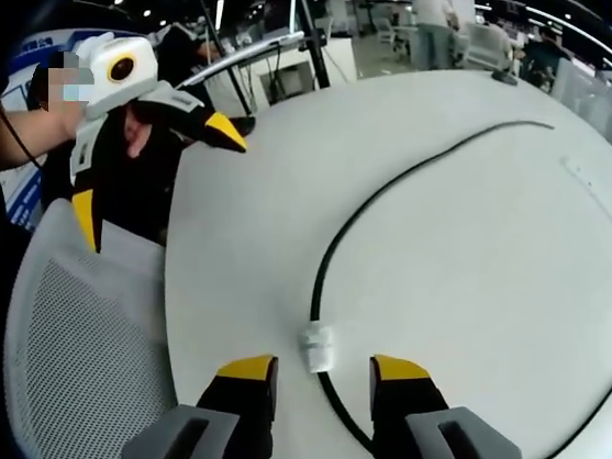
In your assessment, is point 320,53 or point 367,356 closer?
point 367,356

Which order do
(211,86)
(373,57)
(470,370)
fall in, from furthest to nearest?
1. (373,57)
2. (211,86)
3. (470,370)

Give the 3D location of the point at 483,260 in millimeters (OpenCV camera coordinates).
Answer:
(144, 23, 147)

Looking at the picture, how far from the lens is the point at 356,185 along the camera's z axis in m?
0.234

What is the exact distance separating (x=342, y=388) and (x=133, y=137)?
11.73 inches

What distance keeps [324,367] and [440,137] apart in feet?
0.991

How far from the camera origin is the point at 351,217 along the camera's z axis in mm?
199

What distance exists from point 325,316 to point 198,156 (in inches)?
14.86

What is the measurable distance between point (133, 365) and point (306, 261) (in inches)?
7.91

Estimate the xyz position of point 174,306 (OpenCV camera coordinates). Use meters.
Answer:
(-0.130, 0.073, 0.192)

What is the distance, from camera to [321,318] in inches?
6.14

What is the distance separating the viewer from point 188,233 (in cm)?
25.4

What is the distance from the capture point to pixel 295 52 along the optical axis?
50.44 inches

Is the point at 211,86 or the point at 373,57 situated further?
the point at 373,57

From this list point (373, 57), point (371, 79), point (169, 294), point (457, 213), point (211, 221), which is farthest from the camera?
point (373, 57)

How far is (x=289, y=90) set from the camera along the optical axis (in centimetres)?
198.6

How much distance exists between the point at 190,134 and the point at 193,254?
0.409ft

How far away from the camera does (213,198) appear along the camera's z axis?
28.4cm

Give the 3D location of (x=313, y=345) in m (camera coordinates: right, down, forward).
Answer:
(0.005, 0.075, 0.138)

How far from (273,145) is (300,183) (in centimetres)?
11.7

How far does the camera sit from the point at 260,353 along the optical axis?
14.9 cm

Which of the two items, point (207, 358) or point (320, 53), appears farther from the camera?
point (320, 53)

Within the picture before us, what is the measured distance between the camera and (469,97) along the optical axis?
34.3 cm
